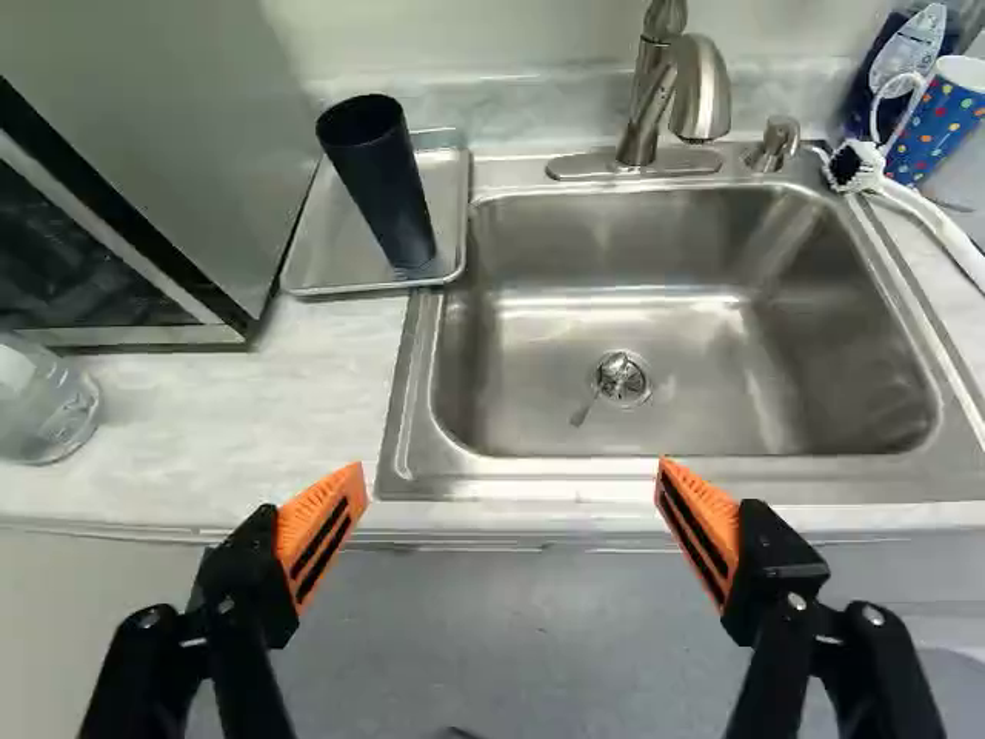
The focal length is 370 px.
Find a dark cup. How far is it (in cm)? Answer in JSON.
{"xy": [385, 160], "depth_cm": 35.3}
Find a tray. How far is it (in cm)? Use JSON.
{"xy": [336, 257], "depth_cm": 50.7}
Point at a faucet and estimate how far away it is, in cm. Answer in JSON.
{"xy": [679, 65], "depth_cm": 31.8}
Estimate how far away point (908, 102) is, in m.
0.461
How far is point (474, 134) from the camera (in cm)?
59.3
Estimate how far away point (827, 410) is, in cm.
49.5
